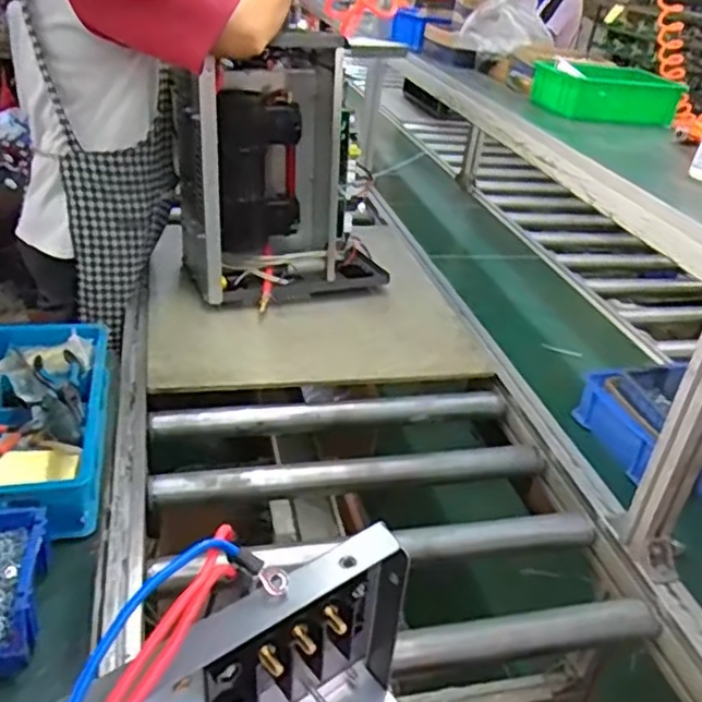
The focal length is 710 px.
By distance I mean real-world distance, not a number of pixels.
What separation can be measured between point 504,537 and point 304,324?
0.609 meters

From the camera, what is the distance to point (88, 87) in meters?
1.193

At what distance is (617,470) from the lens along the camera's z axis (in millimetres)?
1064

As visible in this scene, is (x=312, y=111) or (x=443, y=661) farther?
(x=312, y=111)

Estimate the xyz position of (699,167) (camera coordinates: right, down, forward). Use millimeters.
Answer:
(500, -264, 1016)

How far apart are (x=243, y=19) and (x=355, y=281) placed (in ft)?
1.829

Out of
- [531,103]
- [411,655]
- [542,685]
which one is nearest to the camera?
[411,655]

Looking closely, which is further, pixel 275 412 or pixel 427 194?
pixel 427 194

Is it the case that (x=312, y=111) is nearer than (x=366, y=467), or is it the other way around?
(x=366, y=467)

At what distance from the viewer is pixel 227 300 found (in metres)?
1.361

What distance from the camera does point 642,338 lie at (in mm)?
1522

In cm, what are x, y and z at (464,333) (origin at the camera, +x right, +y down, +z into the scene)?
(22.7, -3.6, 140.9)

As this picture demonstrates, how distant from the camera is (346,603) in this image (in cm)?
36.1

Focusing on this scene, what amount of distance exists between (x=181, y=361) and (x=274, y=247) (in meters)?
0.349

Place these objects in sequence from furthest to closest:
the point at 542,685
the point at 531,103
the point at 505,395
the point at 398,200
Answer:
the point at 398,200, the point at 531,103, the point at 505,395, the point at 542,685

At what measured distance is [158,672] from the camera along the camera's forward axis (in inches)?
11.06

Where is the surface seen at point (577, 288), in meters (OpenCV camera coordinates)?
(0.534, -0.148, 1.669)

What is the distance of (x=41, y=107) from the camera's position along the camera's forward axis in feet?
3.986

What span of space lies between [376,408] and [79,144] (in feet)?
2.251

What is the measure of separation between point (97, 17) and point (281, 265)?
52.3cm

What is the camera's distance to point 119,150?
1228 millimetres

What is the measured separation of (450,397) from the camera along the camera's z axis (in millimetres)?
1247

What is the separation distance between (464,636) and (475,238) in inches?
56.19
